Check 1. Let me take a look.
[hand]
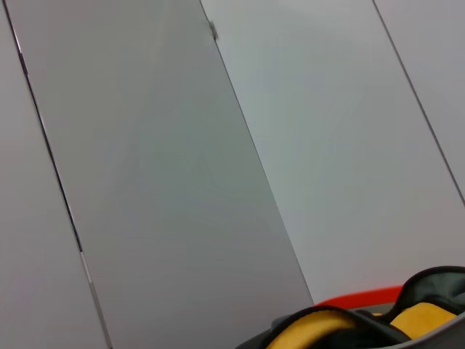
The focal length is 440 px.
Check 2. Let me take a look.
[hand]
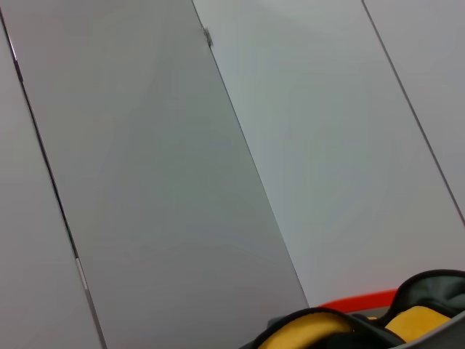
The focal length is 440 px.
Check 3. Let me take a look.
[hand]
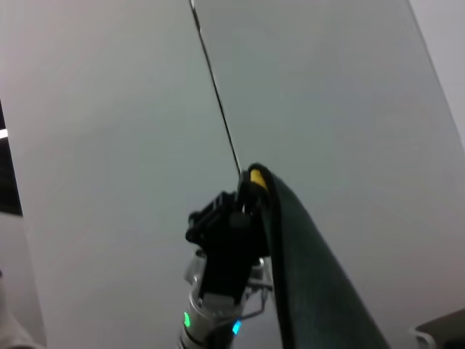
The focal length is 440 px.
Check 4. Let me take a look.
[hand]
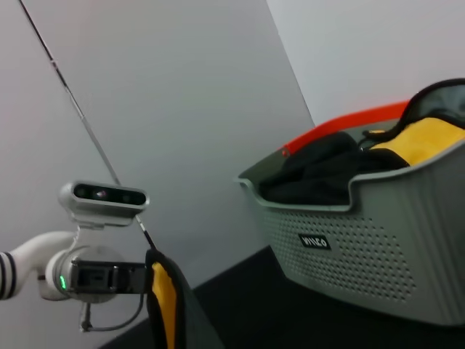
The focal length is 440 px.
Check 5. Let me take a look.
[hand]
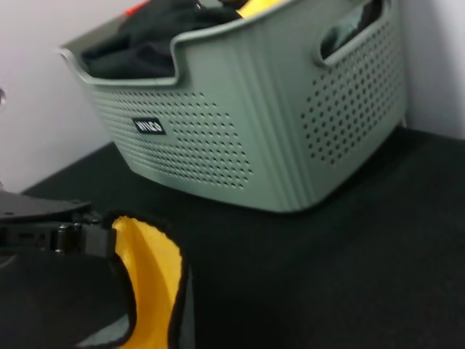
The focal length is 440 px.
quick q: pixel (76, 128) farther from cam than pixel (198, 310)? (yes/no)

Yes.

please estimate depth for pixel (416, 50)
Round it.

50 centimetres.

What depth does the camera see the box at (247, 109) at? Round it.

38 centimetres.

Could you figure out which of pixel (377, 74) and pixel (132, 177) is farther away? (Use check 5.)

Pixel (132, 177).

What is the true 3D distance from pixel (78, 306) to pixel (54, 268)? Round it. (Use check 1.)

8 centimetres.

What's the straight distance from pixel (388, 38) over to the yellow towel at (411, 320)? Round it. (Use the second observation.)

43 centimetres.

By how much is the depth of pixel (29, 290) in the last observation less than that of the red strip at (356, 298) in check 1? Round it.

34 centimetres.

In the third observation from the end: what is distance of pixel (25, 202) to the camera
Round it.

76 centimetres.

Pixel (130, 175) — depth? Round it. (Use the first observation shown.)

82 centimetres.

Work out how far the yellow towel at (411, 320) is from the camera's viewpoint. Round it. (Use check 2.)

63 centimetres.

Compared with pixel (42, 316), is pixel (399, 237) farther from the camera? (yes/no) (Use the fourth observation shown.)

No.

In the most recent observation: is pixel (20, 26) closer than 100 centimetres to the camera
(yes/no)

Yes.

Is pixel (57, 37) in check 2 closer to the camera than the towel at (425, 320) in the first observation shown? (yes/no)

No.

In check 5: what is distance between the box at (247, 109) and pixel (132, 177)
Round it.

32 centimetres.

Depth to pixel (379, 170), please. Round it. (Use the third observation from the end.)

76 centimetres.

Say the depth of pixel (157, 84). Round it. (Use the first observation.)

89 centimetres.

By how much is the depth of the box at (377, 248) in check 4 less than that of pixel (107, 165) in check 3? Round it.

27 centimetres.

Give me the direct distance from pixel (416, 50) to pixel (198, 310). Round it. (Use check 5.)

37 centimetres.

